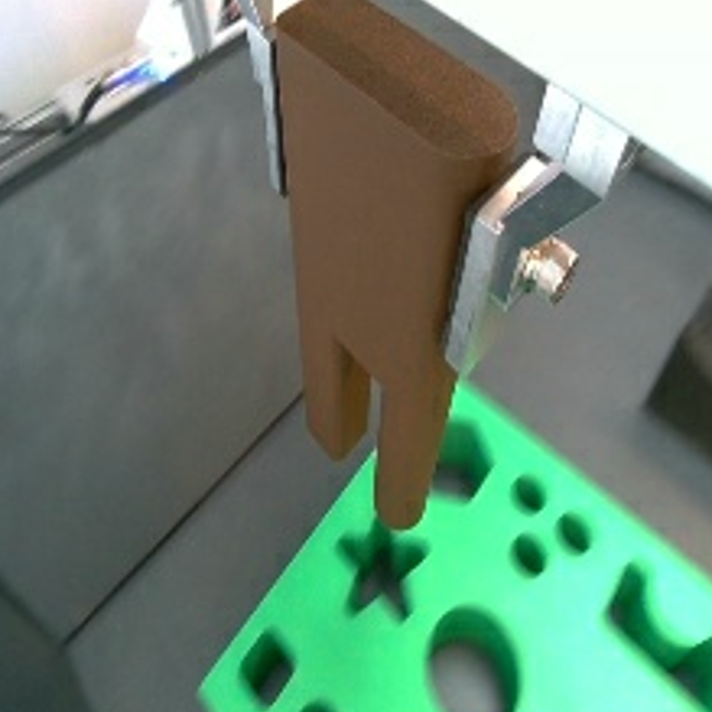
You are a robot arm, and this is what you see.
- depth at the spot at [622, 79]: 7.0 centimeters
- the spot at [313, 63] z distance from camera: 12.2 centimeters
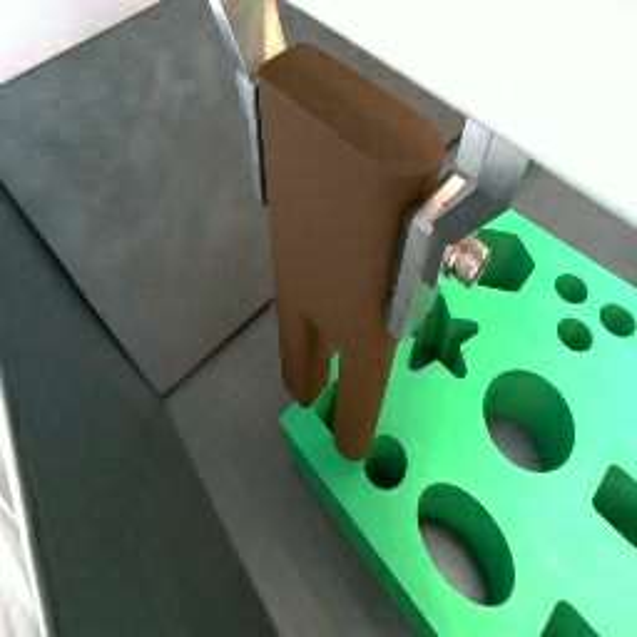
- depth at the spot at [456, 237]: 10.3 centimeters
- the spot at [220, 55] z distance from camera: 33.7 centimeters
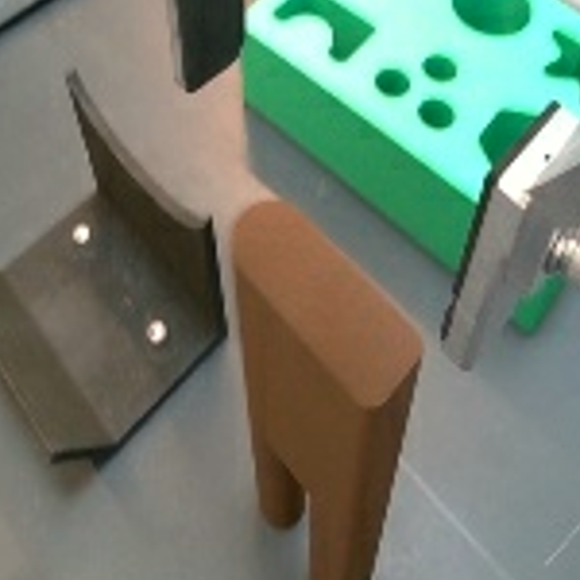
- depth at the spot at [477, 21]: 43.3 centimeters
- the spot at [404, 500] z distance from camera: 30.0 centimeters
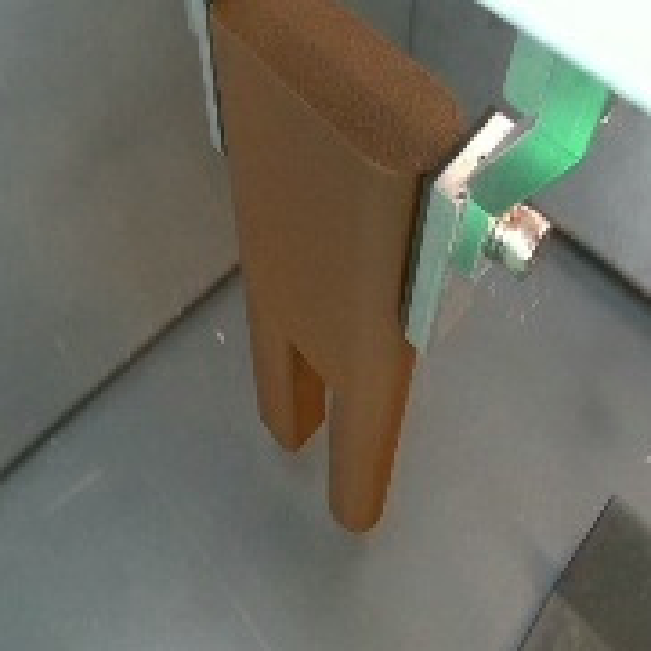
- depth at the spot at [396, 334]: 14.2 centimeters
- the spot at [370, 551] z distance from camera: 26.2 centimeters
